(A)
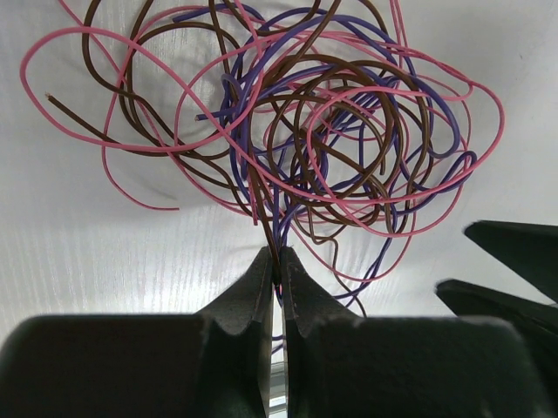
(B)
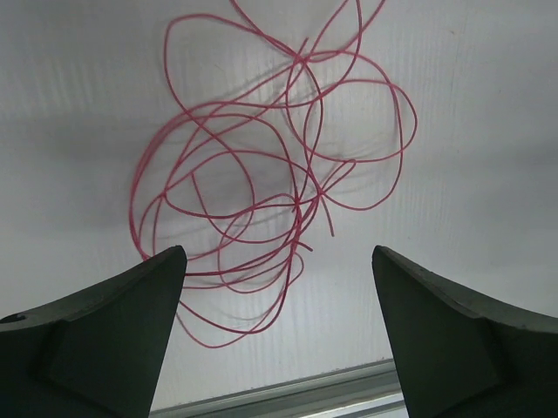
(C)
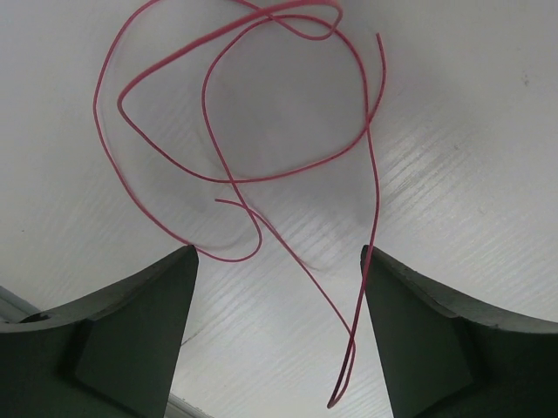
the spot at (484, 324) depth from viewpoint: 65 mm
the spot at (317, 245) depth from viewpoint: 168 mm
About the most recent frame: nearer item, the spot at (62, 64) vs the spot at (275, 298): the spot at (62, 64)
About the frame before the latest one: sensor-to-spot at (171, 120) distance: 168 mm
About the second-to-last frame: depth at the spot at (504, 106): 201 mm
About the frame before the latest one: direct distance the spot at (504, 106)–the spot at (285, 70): 140 mm
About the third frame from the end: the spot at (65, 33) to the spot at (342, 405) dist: 144 mm
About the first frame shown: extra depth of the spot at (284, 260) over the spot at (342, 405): 94 mm
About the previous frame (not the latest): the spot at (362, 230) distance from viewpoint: 213 mm
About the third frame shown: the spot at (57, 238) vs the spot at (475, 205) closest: the spot at (475, 205)
